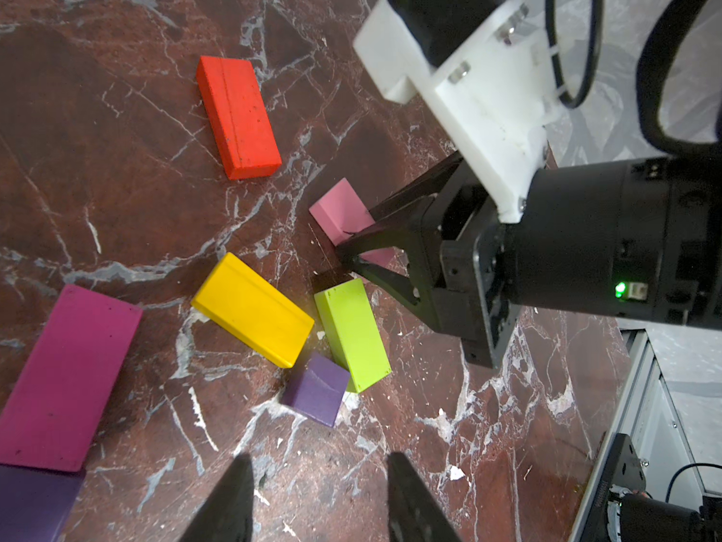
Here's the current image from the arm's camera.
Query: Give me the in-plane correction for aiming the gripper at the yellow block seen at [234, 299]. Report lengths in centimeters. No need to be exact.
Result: left 4 centimeters / up 1 centimeter
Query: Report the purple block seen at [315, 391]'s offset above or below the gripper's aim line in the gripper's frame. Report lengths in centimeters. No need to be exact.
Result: down 4 centimeters
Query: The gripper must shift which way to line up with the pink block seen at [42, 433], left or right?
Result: left
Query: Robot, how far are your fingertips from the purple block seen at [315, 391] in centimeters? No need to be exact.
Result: 8 centimeters
